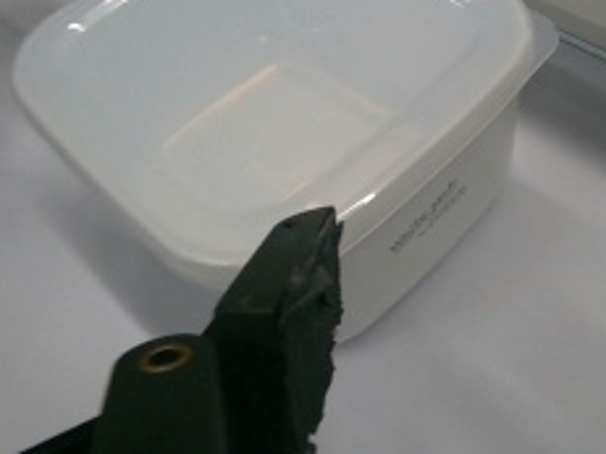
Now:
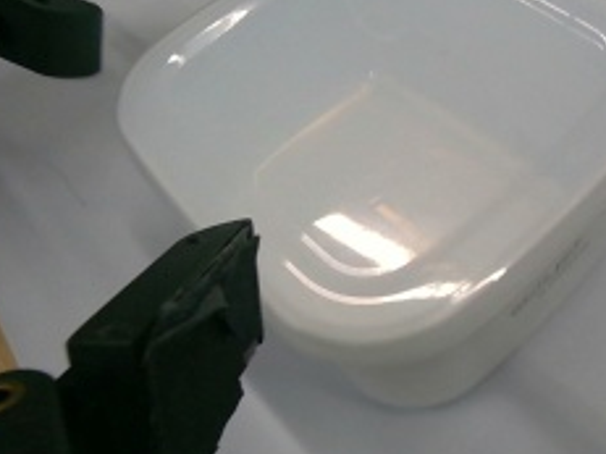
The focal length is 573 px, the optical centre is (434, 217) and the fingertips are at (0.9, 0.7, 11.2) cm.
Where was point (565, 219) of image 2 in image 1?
[426, 153]
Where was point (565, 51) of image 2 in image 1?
[433, 13]
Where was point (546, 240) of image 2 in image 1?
[410, 171]
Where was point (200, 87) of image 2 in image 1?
[104, 57]
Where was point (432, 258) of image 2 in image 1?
[307, 193]
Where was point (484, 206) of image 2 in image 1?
[356, 146]
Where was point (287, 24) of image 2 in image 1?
out of view
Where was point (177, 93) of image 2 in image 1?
[79, 62]
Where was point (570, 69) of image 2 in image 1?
[437, 28]
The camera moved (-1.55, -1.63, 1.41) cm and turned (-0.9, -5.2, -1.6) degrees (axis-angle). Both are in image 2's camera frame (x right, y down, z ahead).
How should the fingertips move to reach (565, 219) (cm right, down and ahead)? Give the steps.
Match in image 1: (426, 153)
Lens distortion: small
With the camera's turn undone = (426, 153) rotated by (0.9, 5.2, 1.6) degrees = (480, 144)
Disparity in x = 480 - 565 = -85 px
Pixels from centre = 480 - 434 = 46 px
Depth = (focal length * move right - pixels from centre * move ahead) / disparity = (573 * (-1.55) - 46 * 1.41) / (-85) = (-888.15 - 64.86) / (-85) = -953.01 / (-85) = 11.2 cm
Right of the camera = (x - centre x) * depth / focal length = (565 - 434) * 11.2 / 573 = 2.6 cm
Down from the camera = (y - centre y) * depth / focal length = (219 - 217) * 11.2 / 573 = 0.0 cm
From the fingertips = (right, down, depth) - fingertips = (2.6, 0.0, 11.2) - (0.9, 0.7, 11.2) = (1.7, -0.7, 0.0) cm
Would the fingertips close on that exact spot? yes
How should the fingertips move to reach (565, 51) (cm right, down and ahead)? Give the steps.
Match in image 1: (433, 13)
Lens distortion: small
With the camera's turn undone = (433, 13) rotated by (0.9, 5.2, 1.6) degrees = (491, 3)
Disparity in x = 491 - 565 = -74 px
Pixels from centre = 491 - 434 = 57 px
Depth = (focal length * move right - pixels from centre * move ahead) / disparity = (573 * (-1.55) - 57 * 1.41) / (-74) = (-888.15 - 80.37) / (-74) = -968.52 / (-74) = 13.1 cm
Right of the camera = (x - centre x) * depth / focal length = (565 - 434) * 13.1 / 573 = 3.0 cm
Down from the camera = (y - centre y) * depth / focal length = (51 - 217) * 13.1 / 573 = -3.8 cm
From the fingertips = (right, down, depth) - fingertips = (3.0, -3.8, 13.1) - (0.9, 0.7, 11.2) = (2.1, -4.5, 1.9) cm
Would the fingertips close on that exact spot? no
